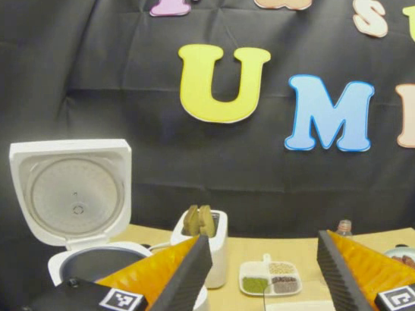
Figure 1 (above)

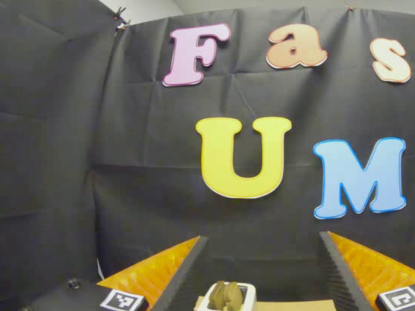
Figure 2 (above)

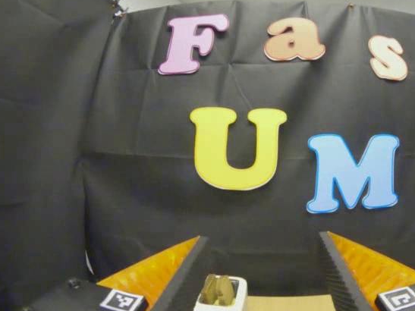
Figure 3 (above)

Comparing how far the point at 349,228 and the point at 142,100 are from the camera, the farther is the point at 142,100.
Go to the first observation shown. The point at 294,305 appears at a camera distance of 463 mm.
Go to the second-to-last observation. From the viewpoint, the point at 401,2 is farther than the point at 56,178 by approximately 498 mm.
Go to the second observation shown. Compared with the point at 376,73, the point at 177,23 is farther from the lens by 313 mm.
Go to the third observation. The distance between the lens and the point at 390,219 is 685 mm.
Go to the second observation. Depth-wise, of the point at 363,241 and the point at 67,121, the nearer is the point at 363,241.
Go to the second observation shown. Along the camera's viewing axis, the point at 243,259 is 853 mm out.
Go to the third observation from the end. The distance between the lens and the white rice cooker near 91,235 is 516 mm.
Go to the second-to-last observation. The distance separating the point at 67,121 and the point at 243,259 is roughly 955 mm.
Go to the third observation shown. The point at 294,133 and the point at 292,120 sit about 55 mm from each other.
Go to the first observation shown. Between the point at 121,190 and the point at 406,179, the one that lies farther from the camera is the point at 406,179.
